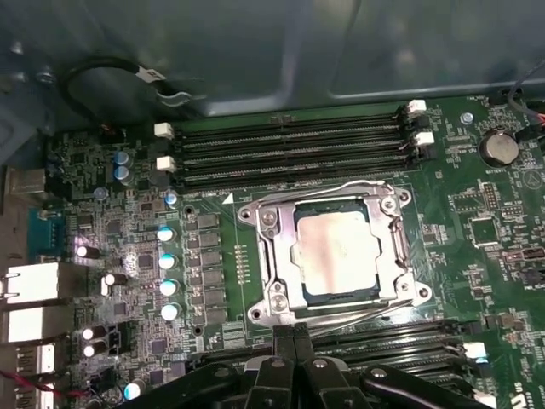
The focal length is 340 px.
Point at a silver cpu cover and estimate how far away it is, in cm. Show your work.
Pixel: (334, 255)
Edges: (261, 265), (406, 242)
Span in pixels = sqrt((406 - 261)**2 + (265 - 242)**2) = 147 px
Real span ~ 8.3 cm
Depth = focal length * real span / span in pixels = 340 * 8.3 / 147 = 19.2 cm
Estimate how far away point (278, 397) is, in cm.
8.7
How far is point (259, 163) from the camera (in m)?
0.199
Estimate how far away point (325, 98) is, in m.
0.205
